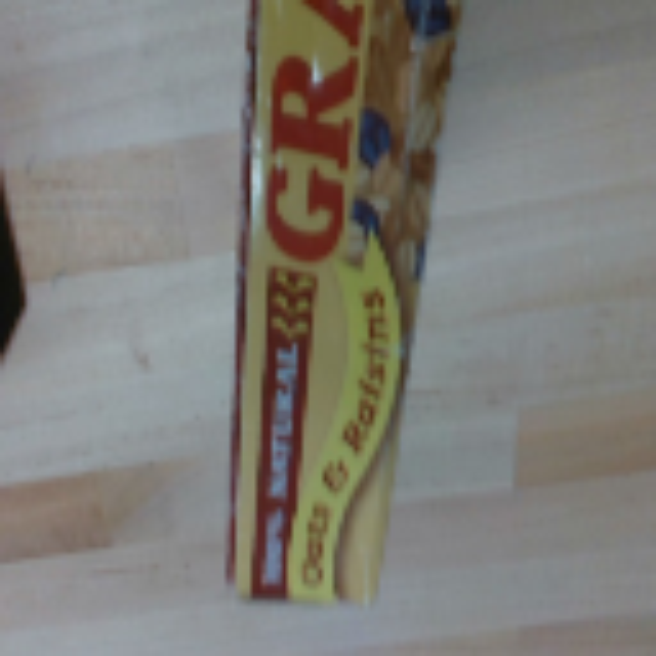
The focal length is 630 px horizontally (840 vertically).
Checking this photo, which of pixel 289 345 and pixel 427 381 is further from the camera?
pixel 427 381

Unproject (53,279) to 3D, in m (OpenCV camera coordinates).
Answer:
(-0.110, -0.014, 0.256)

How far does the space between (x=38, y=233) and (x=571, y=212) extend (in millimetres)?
209

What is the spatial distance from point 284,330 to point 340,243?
20 millimetres

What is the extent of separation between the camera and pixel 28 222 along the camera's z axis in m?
0.25

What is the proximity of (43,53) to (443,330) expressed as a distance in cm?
17.3

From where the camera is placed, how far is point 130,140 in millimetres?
234

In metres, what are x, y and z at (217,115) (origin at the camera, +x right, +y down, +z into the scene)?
(-0.040, -0.057, 0.231)

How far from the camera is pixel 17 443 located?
0.29 m

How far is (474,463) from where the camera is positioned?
30.1 centimetres

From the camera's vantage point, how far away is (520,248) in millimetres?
259

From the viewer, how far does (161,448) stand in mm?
289

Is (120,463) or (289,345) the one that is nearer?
(289,345)

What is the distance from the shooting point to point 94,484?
0.30 metres

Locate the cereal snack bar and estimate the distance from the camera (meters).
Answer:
(330, 294), 0.133 meters

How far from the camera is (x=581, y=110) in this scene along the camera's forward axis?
0.24 meters

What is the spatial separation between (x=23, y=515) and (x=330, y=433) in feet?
0.73
